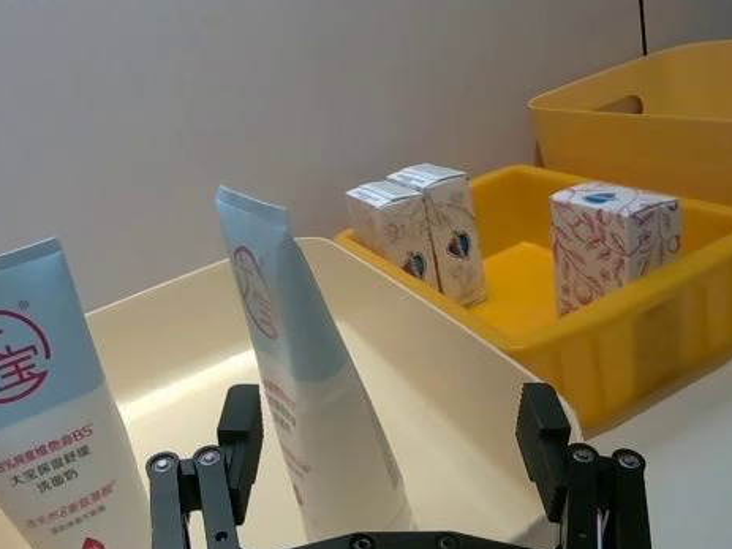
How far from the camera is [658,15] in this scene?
0.571 metres

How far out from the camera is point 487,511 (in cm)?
29.5

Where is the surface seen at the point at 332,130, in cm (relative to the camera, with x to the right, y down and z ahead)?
(-2.5, -11.1, 48.4)

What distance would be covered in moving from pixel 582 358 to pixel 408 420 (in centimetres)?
11.6

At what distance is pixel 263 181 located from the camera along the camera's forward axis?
47.5 centimetres

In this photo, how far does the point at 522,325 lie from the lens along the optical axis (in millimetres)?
432

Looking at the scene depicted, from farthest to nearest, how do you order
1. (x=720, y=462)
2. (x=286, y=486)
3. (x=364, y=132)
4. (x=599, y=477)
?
(x=364, y=132), (x=286, y=486), (x=720, y=462), (x=599, y=477)

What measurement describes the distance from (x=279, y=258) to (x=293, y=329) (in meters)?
0.027

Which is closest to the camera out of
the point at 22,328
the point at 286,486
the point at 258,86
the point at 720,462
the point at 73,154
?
the point at 22,328

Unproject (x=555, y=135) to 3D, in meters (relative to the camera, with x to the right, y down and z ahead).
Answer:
(0.152, -0.111, 0.498)

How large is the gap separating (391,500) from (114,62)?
0.332 meters

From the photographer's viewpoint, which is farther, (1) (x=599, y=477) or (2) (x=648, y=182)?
(2) (x=648, y=182)

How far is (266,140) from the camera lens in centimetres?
46.7

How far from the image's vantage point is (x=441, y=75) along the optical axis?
19.91 inches

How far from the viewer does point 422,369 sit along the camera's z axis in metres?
0.361

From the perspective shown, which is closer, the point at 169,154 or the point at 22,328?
the point at 22,328

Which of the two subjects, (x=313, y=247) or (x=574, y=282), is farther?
(x=313, y=247)

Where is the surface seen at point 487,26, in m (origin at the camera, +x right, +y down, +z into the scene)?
(0.099, -0.202, 0.508)

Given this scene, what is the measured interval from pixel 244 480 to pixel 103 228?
331 millimetres

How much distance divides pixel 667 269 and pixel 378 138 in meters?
0.259

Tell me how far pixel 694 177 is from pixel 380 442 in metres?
0.276

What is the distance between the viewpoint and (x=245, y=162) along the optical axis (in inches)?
18.33

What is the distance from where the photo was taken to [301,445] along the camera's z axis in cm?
23.9
